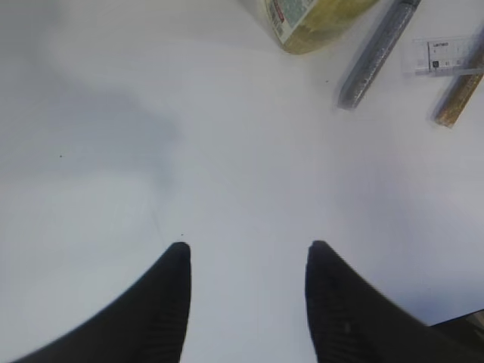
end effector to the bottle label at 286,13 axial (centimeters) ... 18.0
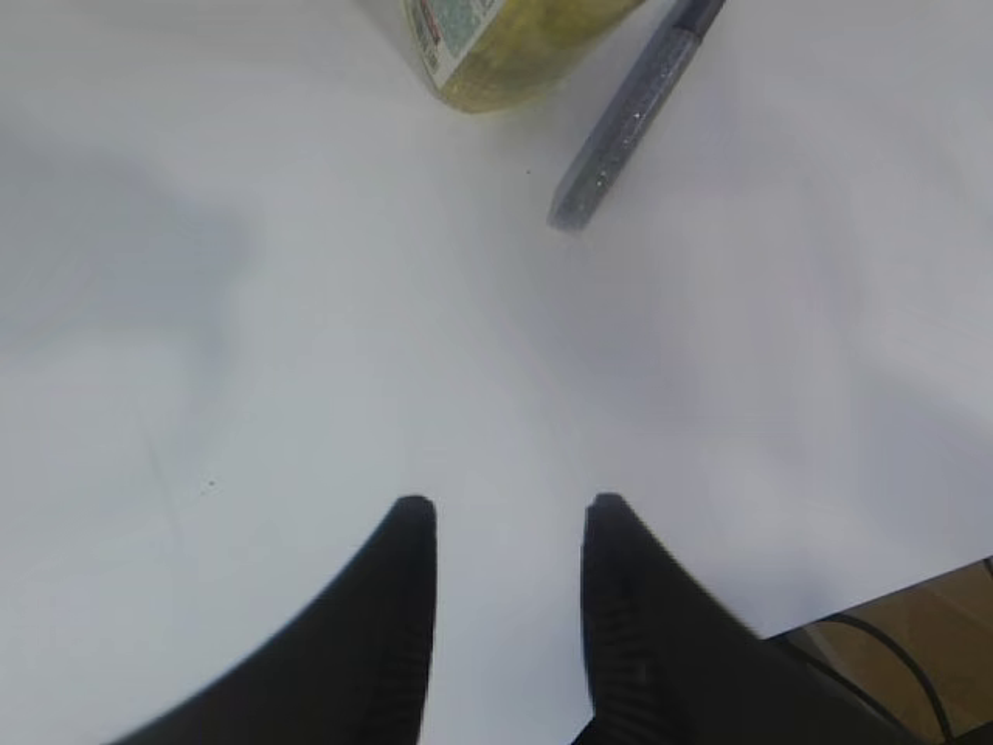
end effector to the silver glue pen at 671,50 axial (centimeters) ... 24.5
